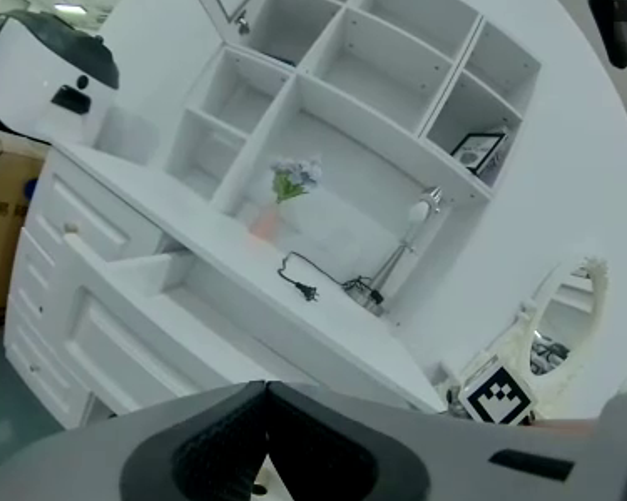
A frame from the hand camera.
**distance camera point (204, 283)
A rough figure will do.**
48 cm

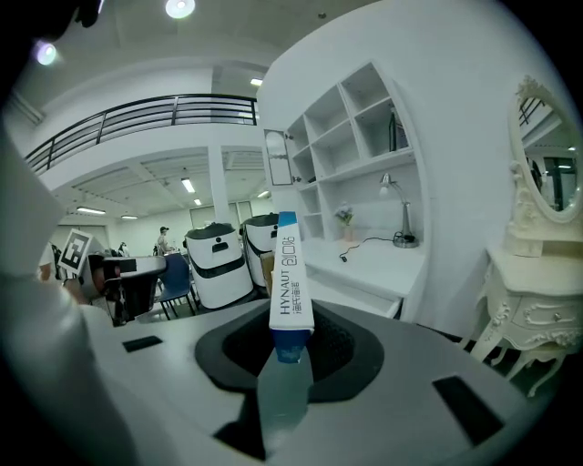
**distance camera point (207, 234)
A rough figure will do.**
121 cm

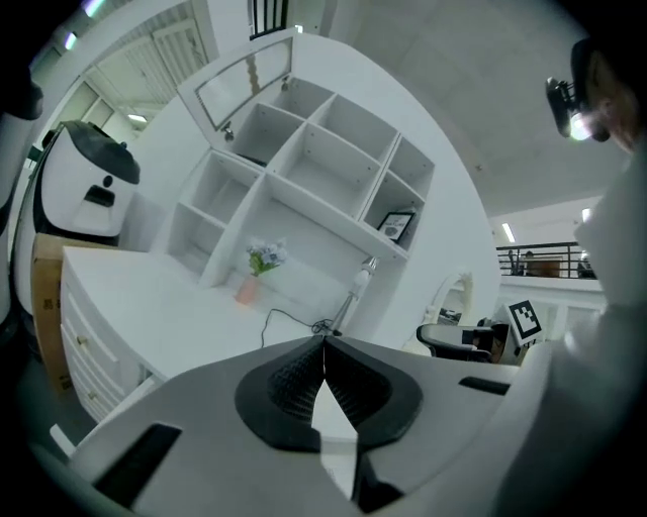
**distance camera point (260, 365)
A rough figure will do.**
6 cm

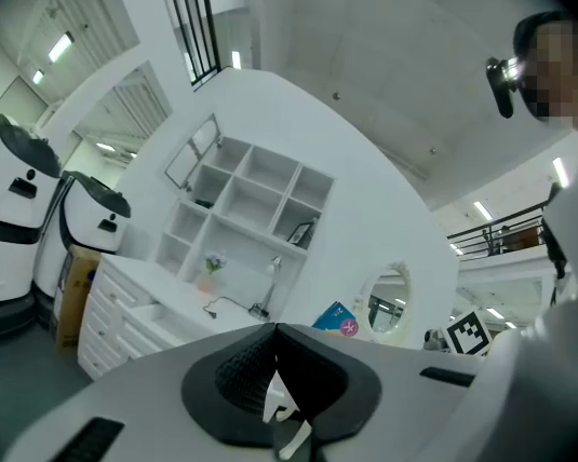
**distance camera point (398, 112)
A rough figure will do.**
345 cm

